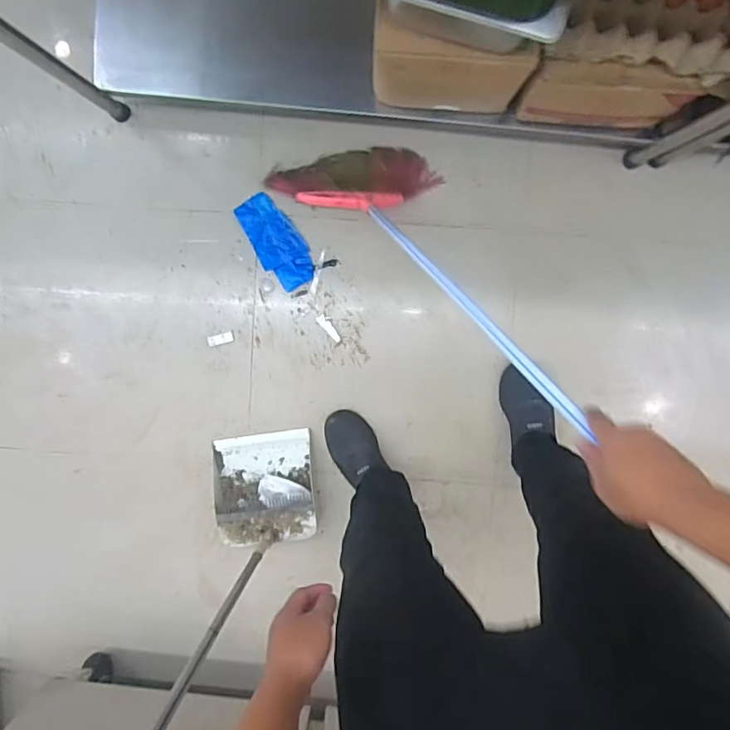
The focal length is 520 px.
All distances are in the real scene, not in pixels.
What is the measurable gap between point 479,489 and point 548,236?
22.59 inches

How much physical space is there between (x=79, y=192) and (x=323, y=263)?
555mm

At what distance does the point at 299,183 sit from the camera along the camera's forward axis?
3.533 ft

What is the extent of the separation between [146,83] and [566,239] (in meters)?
0.911

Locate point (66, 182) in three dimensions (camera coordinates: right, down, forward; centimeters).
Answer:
(-64.6, -39.4, 113.5)

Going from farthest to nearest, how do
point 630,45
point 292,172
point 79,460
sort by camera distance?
point 79,460
point 292,172
point 630,45

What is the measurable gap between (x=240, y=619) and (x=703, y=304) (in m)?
1.224

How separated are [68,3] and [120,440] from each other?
3.343ft

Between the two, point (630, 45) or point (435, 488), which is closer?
point (630, 45)

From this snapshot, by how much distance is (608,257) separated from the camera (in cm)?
110.0

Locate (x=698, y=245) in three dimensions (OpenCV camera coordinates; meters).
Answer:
(0.682, -0.246, 1.073)

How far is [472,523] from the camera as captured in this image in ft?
3.934

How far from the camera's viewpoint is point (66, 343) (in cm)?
117.7

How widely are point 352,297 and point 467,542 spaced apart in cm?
61.7

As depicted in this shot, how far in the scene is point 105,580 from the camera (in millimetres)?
1256

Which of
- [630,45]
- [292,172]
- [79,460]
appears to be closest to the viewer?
[630,45]

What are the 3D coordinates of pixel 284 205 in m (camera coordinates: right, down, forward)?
(-0.171, -0.338, 1.108)

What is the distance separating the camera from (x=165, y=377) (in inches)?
47.11

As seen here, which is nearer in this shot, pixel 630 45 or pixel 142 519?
pixel 630 45

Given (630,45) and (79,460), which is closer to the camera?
(630,45)

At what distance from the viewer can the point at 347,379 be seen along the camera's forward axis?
116.8 centimetres

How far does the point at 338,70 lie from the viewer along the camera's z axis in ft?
3.524

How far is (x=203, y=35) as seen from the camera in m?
1.045
